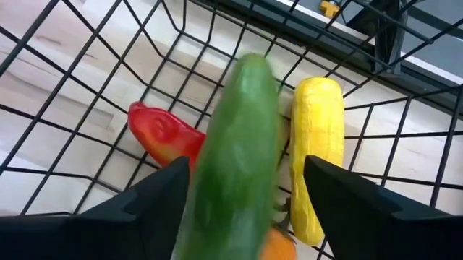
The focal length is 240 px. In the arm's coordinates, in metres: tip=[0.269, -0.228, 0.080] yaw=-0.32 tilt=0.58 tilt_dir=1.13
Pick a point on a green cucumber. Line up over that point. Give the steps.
Green cucumber: pixel (235, 166)
Spot straight below the gripper: (249, 168)
Offset right in the image ≈ -0.008 m
Offset up in the image ≈ 0.001 m
Image right, in the arm's axes = (cos(yaw), sin(yaw)) = (cos(-0.32), sin(-0.32)) = (0.949, -0.315)
Image up, in the arm's axes = (-sin(yaw), cos(yaw)) = (0.315, 0.949)
Move = offset right × image right + offset up × image up = -0.008 × (0.949, -0.315) + 0.001 × (0.315, 0.949) = (-0.007, 0.003) m
Target = tip + move = (0.269, -0.228) + (-0.007, 0.003) = (0.262, -0.225) m
Distance to move = √((-0.007)² + 0.003²) = 0.008 m
Lined up to begin with (within 0.02 m)? 0.008 < 0.02, so yes
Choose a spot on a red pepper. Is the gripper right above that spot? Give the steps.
Red pepper: pixel (163, 133)
Spot straight below the gripper: (249, 168)
Offset right in the image ≈ -0.054 m
Offset up in the image ≈ 0.025 m
Image right, in the arm's axes = (cos(yaw), sin(yaw)) = (cos(-0.32), sin(-0.32)) = (0.949, -0.315)
Image up, in the arm's axes = (-sin(yaw), cos(yaw)) = (0.315, 0.949)
Move = offset right × image right + offset up × image up = -0.054 × (0.949, -0.315) + 0.025 × (0.315, 0.949) = (-0.043, 0.041) m
Target = tip + move = (0.269, -0.228) + (-0.043, 0.041) = (0.226, -0.187) m
Distance to move = √((-0.043)² + 0.041²) = 0.059 m
Lined up (within 0.02 m)? 0.059 ≥ 0.02, so no
